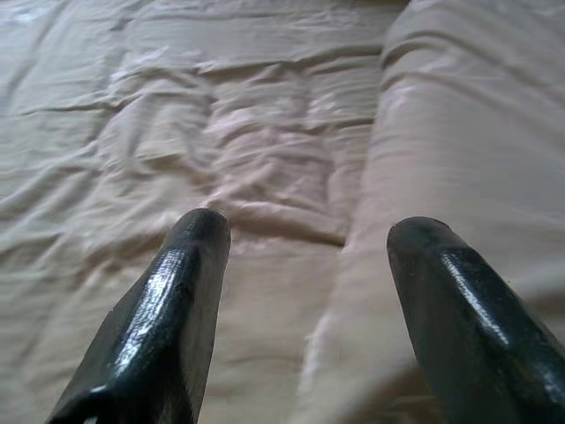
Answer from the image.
Am I right that point (349, 30) is closer to the camera than point (257, 139), or not? True or false?
False.
Am I right that point (11, 119) is closer to the camera than point (561, 283), or not? True or false?
False.
Am I right that point (48, 155) is closer to the camera than point (26, 212), or not? True or false?
False.
Tell me the distance between the camera and point (252, 187). Reply in plain English.
Point (252, 187) has a depth from the camera of 315 mm.
Compute the norm of the vector from point (48, 155) to point (26, 212). Reply in plain English.
Taking depth into account, point (48, 155) and point (26, 212) are 74 mm apart.
